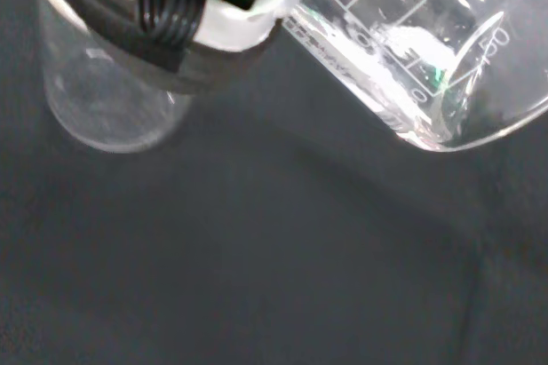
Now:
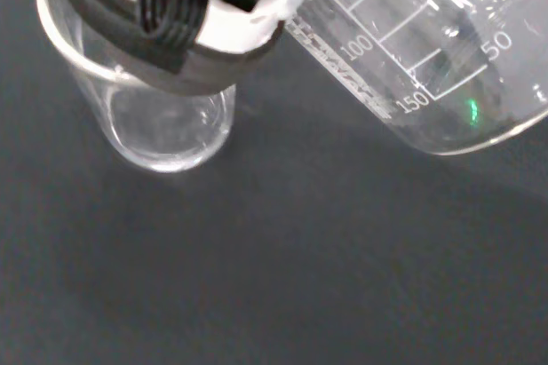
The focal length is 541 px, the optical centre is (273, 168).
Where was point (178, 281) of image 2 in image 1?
[103, 263]
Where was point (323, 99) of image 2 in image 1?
[270, 108]
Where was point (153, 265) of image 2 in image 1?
[78, 243]
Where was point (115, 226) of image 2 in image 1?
[43, 198]
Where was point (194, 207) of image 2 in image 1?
[130, 191]
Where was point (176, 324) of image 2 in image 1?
[94, 307]
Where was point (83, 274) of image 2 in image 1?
[0, 243]
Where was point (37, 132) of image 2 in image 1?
out of view
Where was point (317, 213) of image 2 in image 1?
[251, 215]
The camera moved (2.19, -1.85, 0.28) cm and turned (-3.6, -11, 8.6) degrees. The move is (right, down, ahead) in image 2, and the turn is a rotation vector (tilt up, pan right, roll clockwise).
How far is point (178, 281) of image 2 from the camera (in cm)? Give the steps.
Same point in image 1: (103, 263)
Lens distortion: small
Corrected for the turn = (103, 263) rotated by (3.6, 11, -8.6) degrees = (225, 241)
Shift in x = 225 − 178 = 47 px
Pixels from centre = 225 − 273 = -48 px
Depth = (focal length × move right − pixels from centre × move ahead) / shift = (541 × 2.19 − (-48) × 0.28) / 47 = (1184.79 − (-13.44)) / 47 = 1198.23 / 47 = 25.5 cm
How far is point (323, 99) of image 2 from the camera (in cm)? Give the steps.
Same point in image 1: (270, 108)
Lens distortion: small
Corrected for the turn = (270, 108) rotated by (3.6, 11, -8.6) degrees = (363, 65)
Shift in x = 363 − 323 = 40 px
Pixels from centre = 363 − 273 = 90 px
Depth = (focal length × move right − pixels from centre × move ahead) / shift = (541 × 2.19 − 90 × 0.28) / 40 = (1184.79 − 25.2) / 40 = 1159.59 / 40 = 29.0 cm
